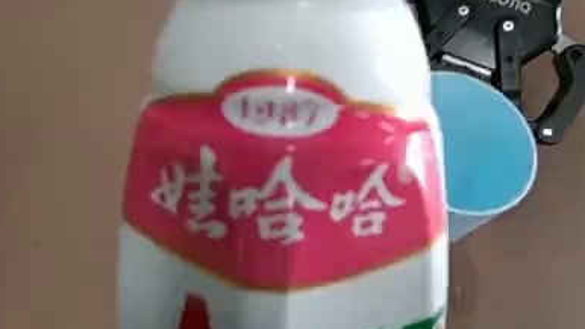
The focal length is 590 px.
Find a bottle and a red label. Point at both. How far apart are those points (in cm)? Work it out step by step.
Bottle: at (282, 238), depth: about 7.4 cm
Red label: at (279, 182), depth: about 7.3 cm
Difference in the image plane: about 0.7 cm
Depth difference = 7.4 - 7.3 = 0.1 cm
Distance = sqrt(difference in the image plane^2 + depth difference^2) = sqrt(0.7^2 + 0.1^2) = 0.7 cm
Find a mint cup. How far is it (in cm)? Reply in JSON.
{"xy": [488, 137], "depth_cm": 28.7}
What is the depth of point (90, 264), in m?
0.29
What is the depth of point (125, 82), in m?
0.34
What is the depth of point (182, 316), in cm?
7.9
